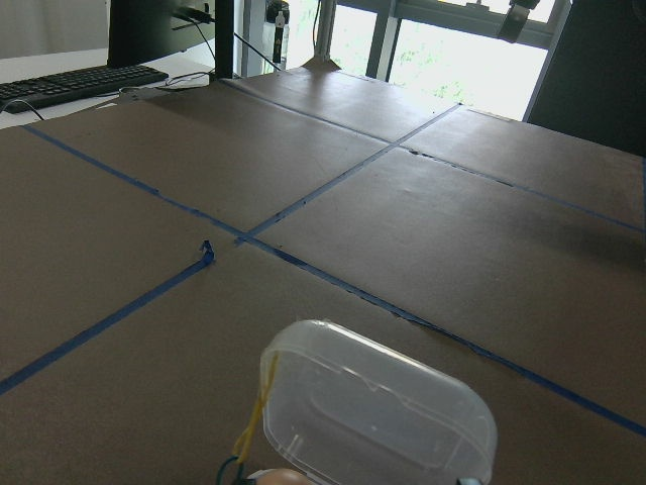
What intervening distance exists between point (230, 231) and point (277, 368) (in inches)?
12.44

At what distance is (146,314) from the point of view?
15.19 inches

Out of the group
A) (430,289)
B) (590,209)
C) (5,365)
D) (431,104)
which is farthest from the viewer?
(431,104)

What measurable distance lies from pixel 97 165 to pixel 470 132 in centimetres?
68.4

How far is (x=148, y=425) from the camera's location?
0.994 ft

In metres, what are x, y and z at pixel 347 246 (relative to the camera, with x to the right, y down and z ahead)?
(0.027, 0.001, 0.519)

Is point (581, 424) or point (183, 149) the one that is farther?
point (183, 149)

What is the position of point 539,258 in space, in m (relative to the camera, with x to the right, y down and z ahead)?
(0.256, 0.015, 0.556)

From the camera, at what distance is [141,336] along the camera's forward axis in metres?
0.364

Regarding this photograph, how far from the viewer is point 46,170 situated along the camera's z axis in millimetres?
562

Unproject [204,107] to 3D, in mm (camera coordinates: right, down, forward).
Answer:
(-211, -244, 831)

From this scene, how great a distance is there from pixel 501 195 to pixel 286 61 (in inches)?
32.02

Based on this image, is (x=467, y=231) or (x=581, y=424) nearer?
(x=581, y=424)

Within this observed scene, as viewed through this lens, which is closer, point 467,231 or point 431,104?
point 467,231

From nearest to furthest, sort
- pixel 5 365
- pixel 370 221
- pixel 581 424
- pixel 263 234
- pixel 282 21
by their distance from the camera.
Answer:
1. pixel 5 365
2. pixel 581 424
3. pixel 263 234
4. pixel 370 221
5. pixel 282 21

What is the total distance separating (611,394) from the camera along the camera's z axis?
0.385 metres

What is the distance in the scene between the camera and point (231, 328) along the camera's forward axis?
386 mm

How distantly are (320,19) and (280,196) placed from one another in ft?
2.549

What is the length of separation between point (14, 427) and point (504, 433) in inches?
12.79

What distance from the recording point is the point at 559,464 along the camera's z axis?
322mm

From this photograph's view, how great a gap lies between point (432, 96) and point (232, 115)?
54.7cm

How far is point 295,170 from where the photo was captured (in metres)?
0.664

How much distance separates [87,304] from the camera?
385 millimetres
